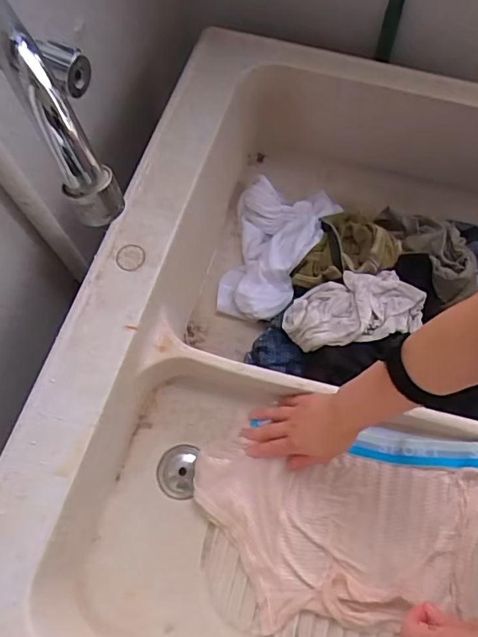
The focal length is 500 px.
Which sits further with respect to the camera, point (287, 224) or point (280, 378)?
point (287, 224)

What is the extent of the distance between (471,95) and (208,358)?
521 mm

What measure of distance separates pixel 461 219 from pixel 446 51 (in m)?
0.285

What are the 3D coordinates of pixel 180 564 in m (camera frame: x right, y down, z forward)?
(-0.066, 0.287, 0.607)

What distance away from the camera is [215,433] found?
65.5cm

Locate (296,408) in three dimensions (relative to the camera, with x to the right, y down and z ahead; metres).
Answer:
(0.071, 0.108, 0.613)

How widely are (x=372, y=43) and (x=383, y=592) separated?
856mm

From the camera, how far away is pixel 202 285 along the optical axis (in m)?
0.798

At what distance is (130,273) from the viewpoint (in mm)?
616

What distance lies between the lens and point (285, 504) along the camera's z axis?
596 mm

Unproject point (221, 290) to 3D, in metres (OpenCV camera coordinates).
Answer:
(-0.025, -0.044, 0.782)

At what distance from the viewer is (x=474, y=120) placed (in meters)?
0.690

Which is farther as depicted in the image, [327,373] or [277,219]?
[277,219]

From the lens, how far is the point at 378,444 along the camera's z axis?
1.953 feet

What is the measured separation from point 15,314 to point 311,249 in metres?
0.426

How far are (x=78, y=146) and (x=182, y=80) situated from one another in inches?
21.34

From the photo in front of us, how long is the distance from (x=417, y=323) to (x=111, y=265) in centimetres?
40.7

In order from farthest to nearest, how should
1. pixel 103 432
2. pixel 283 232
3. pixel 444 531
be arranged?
pixel 283 232
pixel 103 432
pixel 444 531

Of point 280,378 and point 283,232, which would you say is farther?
point 283,232

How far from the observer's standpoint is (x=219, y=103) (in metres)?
0.706

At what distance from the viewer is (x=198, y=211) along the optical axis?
2.441ft

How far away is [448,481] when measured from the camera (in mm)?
558

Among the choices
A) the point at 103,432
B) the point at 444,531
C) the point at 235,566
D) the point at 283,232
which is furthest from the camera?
the point at 283,232
